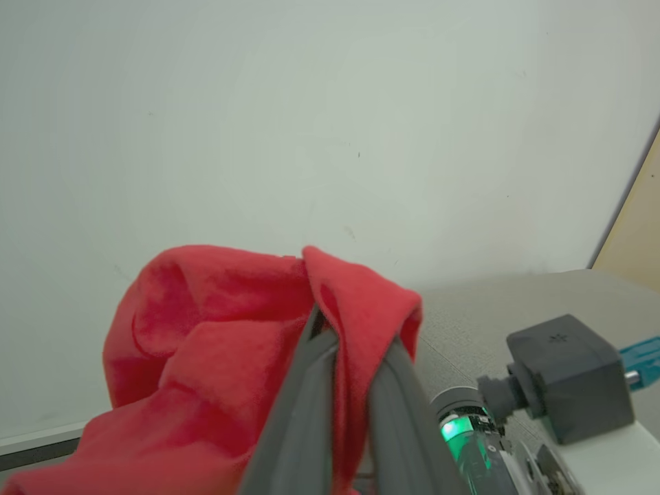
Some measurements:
Q1. Say whether the spot at pixel (x=629, y=197) is located less than 0.8m from the camera that shot this.
A1. No.

Q2. Say whether the spot at pixel (x=522, y=204) is located less than 0.67m from the camera that shot this.
A2. No.

Q3. Say whether the spot at pixel (x=596, y=300) is located less than 1.5m from the camera that shot this.
A3. Yes.

Q4. Say whether the spot at pixel (x=601, y=126) is located less than 2m from the camera that shot this.
A4. Yes.

Q5. Say whether the spot at pixel (x=518, y=122) is located less than 1.6m from the camera that shot this.
A5. Yes.

Q6. Say whether the spot at pixel (x=121, y=51) is located less than 0.69m from the camera that shot this.
A6. Yes.

Q7. From this vantage point, how far off is the spot at pixel (x=556, y=114) in metres?
A7. About 0.91m.

Q8. How far does the spot at pixel (x=601, y=126) sit from the spot at pixel (x=518, y=122) in metres?
A8. About 0.49m.

